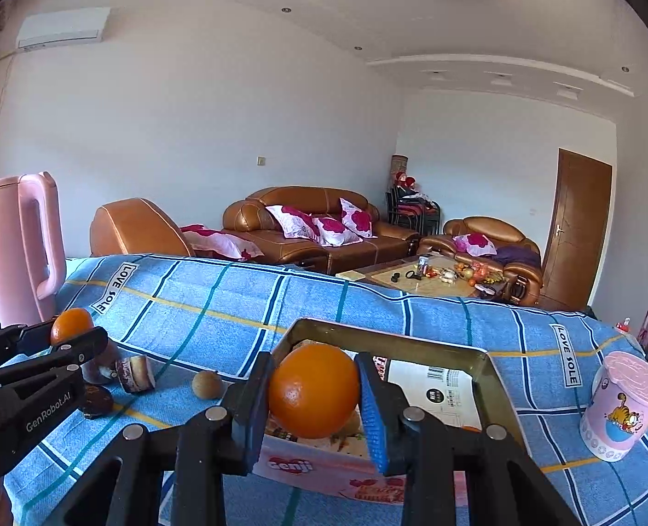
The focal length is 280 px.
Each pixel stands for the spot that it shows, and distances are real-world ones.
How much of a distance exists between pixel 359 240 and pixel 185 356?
2.58 m

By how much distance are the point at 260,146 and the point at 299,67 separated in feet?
3.68

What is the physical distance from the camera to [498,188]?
342.6 cm

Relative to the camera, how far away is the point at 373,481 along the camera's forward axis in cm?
12.6

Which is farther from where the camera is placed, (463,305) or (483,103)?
(483,103)

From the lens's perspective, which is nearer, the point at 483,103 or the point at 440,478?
the point at 440,478

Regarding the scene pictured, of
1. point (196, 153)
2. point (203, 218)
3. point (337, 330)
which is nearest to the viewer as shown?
point (337, 330)

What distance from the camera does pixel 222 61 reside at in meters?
2.01

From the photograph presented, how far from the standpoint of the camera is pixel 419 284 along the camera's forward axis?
1.55 m

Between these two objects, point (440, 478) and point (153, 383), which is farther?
point (153, 383)

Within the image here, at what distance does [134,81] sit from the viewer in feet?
5.00

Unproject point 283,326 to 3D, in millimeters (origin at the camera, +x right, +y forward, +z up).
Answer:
(-45, 308, -71)

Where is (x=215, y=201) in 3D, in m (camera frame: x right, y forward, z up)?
(-0.982, 2.416, 0.581)

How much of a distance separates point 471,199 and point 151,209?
3998mm

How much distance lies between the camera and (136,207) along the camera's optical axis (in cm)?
105.2

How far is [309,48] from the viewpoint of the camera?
2.64 meters

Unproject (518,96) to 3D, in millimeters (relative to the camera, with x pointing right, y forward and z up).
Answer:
(2901, 2911, 2551)

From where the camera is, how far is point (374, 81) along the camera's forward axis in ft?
11.79

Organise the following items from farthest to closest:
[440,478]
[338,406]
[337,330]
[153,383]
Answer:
[337,330] → [153,383] → [338,406] → [440,478]

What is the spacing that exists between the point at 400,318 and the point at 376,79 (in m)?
4.43

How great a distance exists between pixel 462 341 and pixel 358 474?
0.708 ft

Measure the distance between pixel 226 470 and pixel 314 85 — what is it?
3.54 m

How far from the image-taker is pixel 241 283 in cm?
34.0
